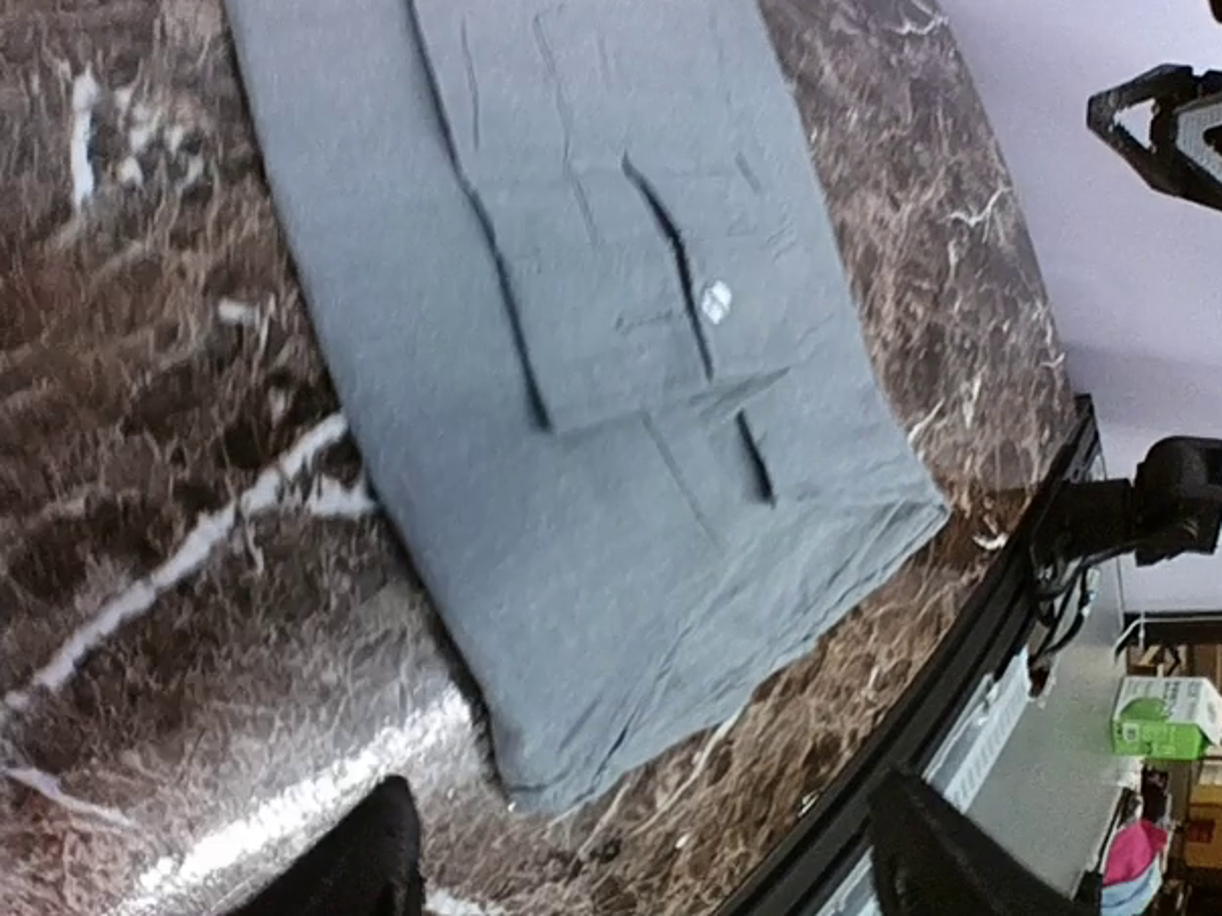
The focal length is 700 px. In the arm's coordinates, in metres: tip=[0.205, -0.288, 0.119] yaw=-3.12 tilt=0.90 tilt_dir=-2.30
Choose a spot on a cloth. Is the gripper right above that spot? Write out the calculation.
Cloth: pixel (641, 499)
Going straight down, the gripper lands at: (396, 705)
Offset right in the image ~ 0.078 m
Offset up in the image ~ 0.059 m
Image right, in the arm's axes = (cos(yaw), sin(yaw)) = (cos(-3.12), sin(-3.12)) = (-1.000, -0.022)
Image up, in the arm's axes = (-sin(yaw), cos(yaw)) = (0.022, -1.000)
Move = offset right * image right + offset up * image up = 0.078 * (-1.000, -0.022) + 0.059 * (0.022, -1.000) = (-0.077, -0.061) m
Target = tip + move = (0.205, -0.288) + (-0.077, -0.061) = (0.128, -0.349) m
Length of the move = sqrt((-0.077)**2 + (-0.061)**2) = 0.098 m
Lined up (within 0.02 m)? 0.098 >= 0.02, so no
